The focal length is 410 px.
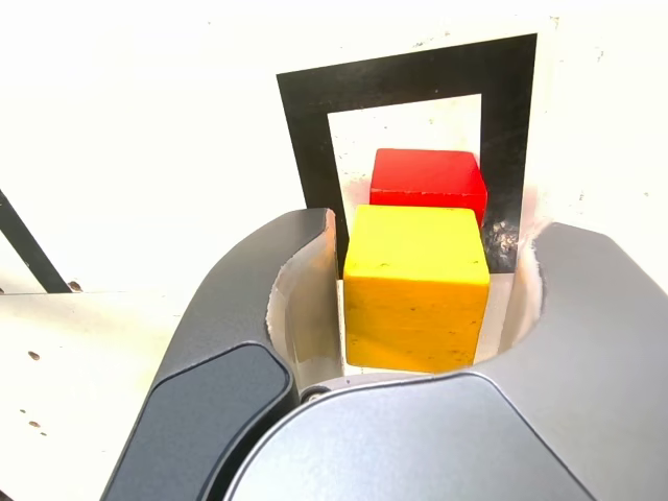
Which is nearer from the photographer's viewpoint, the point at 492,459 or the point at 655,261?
the point at 492,459

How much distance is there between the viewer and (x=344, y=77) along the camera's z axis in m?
0.161

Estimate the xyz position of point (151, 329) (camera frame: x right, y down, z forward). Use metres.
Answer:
(-0.119, 0.052, 0.271)

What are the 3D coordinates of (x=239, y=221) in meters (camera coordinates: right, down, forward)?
(-0.047, -0.015, 0.209)

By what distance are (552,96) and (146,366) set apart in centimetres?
30.0

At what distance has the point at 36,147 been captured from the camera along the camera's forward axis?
203mm

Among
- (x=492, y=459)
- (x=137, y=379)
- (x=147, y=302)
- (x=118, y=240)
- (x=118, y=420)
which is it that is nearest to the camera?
(x=492, y=459)

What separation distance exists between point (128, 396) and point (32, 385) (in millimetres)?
91

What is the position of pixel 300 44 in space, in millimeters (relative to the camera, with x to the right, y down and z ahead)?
(-12, -80, 156)

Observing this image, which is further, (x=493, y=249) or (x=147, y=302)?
(x=147, y=302)

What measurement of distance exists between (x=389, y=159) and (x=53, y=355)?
300 millimetres

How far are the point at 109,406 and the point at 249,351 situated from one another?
339 millimetres

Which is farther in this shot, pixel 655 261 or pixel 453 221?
pixel 655 261

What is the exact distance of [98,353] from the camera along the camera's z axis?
298 mm

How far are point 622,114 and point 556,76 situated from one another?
0.098 feet

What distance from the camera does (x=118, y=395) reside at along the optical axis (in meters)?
0.327

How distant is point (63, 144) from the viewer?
199mm

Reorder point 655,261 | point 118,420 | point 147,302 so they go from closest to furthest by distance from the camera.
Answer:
point 655,261, point 147,302, point 118,420

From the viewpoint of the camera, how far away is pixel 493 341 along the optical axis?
0.228m

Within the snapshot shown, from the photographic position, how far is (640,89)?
14.7 centimetres

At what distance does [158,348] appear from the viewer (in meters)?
0.282

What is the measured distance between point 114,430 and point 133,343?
13.7cm

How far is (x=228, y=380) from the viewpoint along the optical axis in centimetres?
6.8
